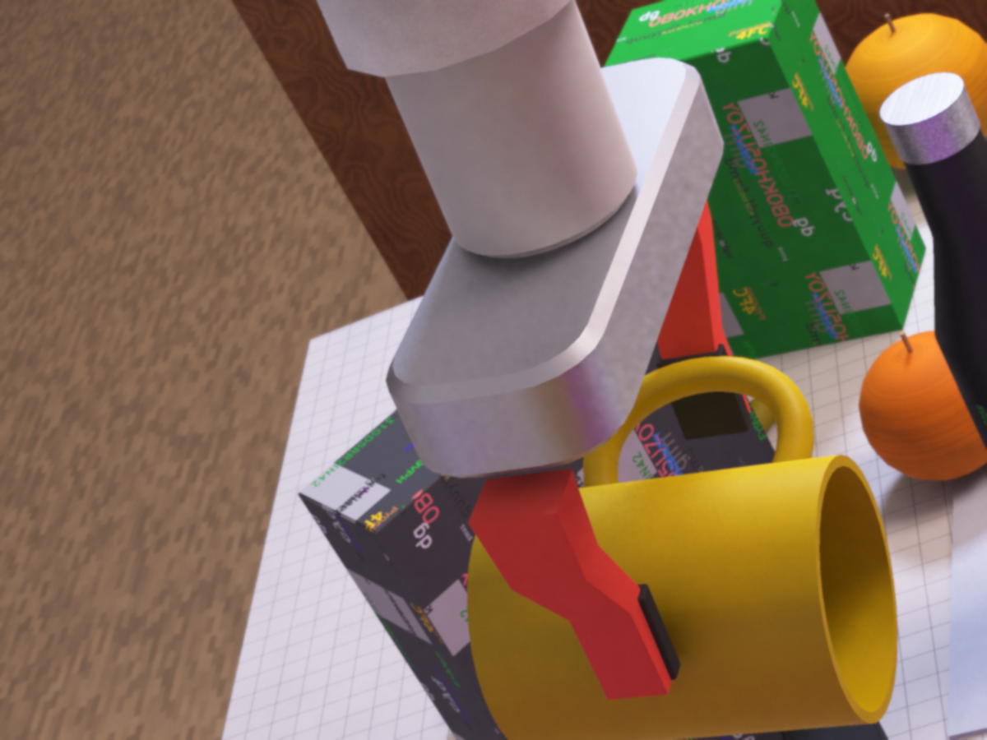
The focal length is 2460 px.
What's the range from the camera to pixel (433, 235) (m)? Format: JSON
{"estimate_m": 1.655}
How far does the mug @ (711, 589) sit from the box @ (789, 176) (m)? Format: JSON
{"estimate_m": 0.542}
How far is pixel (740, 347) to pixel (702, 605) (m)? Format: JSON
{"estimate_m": 0.597}
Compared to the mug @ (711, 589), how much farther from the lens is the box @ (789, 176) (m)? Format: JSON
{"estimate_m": 0.515}
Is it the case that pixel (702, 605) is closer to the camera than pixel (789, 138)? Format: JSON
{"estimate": true}
